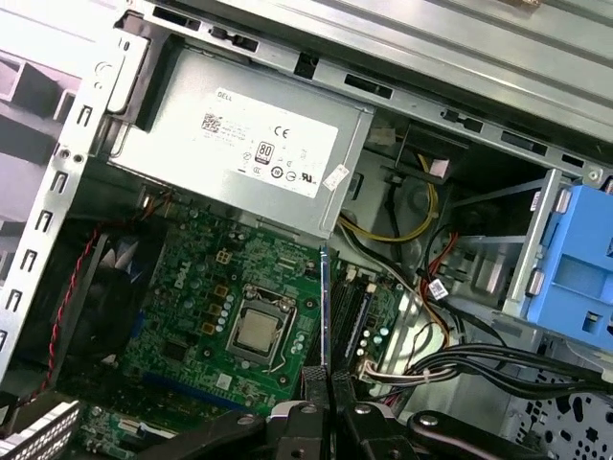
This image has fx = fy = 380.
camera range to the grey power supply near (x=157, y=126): 21.6 centimeters
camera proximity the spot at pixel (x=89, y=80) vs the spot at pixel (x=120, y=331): the spot at pixel (x=89, y=80)
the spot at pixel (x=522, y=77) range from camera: 19.9 centimeters
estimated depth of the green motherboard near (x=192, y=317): 35.2 centimeters
